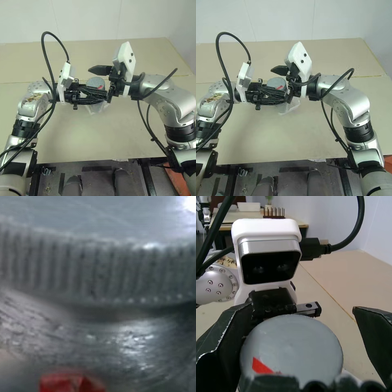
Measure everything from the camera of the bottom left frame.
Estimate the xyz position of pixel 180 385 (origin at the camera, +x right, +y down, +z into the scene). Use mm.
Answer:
(13, 15, 60)

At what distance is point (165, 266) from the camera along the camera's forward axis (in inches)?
2.05

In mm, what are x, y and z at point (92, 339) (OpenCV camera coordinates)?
(-1, 7, 53)

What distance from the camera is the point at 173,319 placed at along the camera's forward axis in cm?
5.6

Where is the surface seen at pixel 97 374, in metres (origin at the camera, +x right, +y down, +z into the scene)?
(0.000, 0.012, 0.054)

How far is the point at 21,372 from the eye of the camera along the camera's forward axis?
5.5 cm

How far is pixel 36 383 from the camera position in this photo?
0.055 meters

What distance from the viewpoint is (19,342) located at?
0.175 ft

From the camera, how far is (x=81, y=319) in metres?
0.052

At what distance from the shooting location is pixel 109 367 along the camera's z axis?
0.054 metres

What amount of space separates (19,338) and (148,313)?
2.0 cm

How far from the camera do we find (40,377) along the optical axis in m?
0.054

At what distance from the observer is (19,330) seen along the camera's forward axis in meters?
0.053
